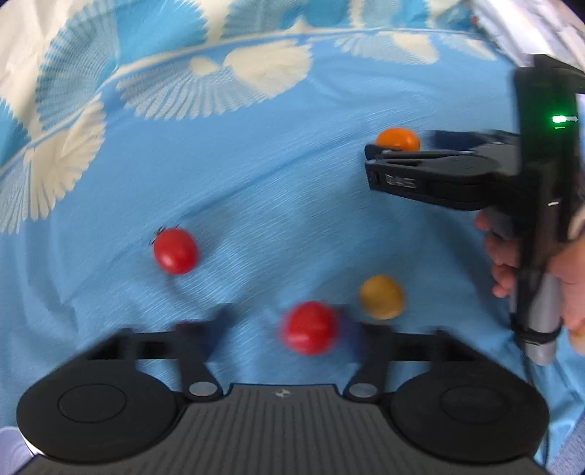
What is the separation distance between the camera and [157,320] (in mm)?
154

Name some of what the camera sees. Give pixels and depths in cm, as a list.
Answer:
- yellow-brown fruit (381,297): 14.1 cm
- orange fruit (397,140): 19.5 cm
- blue cloth (256,183): 20.3 cm

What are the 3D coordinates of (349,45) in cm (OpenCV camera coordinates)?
(10.2, -31.4, 33.6)

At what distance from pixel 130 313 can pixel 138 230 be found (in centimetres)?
6.6

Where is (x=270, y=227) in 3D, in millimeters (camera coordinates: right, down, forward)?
(-10, -11, 184)

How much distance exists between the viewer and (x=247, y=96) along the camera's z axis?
0.871 ft

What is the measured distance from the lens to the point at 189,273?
0.555ft

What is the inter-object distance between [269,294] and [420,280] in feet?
0.315

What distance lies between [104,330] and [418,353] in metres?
0.185

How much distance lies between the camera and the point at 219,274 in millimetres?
169

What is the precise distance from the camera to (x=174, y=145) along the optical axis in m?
0.232

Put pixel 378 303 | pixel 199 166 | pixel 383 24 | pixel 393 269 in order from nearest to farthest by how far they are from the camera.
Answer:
pixel 378 303 < pixel 393 269 < pixel 199 166 < pixel 383 24

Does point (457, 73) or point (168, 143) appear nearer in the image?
point (168, 143)

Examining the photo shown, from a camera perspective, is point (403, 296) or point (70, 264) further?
point (70, 264)

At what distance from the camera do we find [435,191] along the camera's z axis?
0.116m

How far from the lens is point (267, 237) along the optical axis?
18.1cm

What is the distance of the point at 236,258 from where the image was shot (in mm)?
174

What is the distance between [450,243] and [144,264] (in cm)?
21.7
